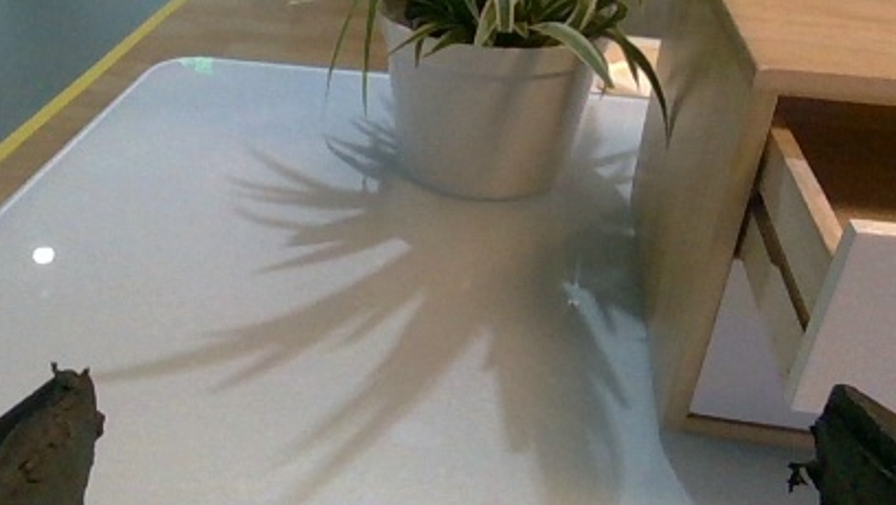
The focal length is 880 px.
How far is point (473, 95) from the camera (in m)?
0.611
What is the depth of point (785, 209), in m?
0.342
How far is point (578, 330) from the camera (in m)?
0.547
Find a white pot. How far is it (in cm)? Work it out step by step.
Pixel: (484, 113)
Edges: (396, 122), (576, 122)
Size in pixels = 576 - 396 = 180 px
Actual size: about 13.5 cm
Distance = focal length * actual size / size in pixels = 880 * 13.5 / 180 = 66.0 cm
